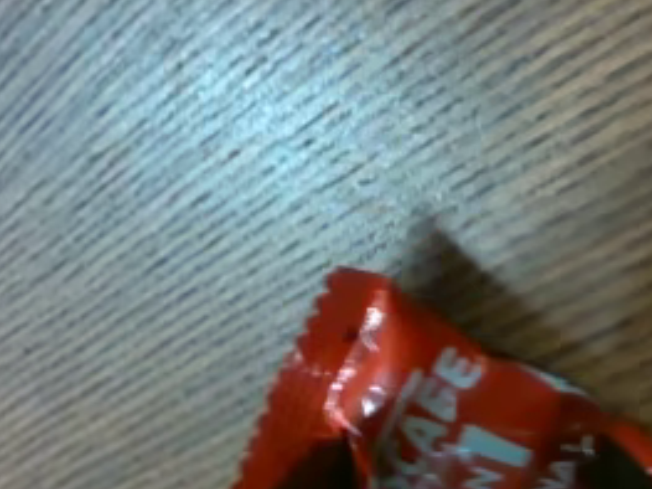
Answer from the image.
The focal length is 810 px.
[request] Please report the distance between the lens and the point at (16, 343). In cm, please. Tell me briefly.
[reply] The distance between the lens and the point at (16, 343) is 14.7 centimetres.
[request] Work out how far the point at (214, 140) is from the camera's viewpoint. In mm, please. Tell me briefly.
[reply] The z-distance from the camera to the point at (214, 140) is 109 millimetres.
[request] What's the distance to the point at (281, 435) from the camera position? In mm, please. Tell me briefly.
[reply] The distance between the lens and the point at (281, 435) is 99 millimetres.
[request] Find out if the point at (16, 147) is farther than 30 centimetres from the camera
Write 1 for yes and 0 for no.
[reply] 0
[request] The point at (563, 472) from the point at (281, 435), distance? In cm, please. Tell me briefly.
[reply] The distance of the point at (563, 472) from the point at (281, 435) is about 3.3 centimetres.
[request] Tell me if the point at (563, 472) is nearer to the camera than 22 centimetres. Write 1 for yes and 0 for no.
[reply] 1
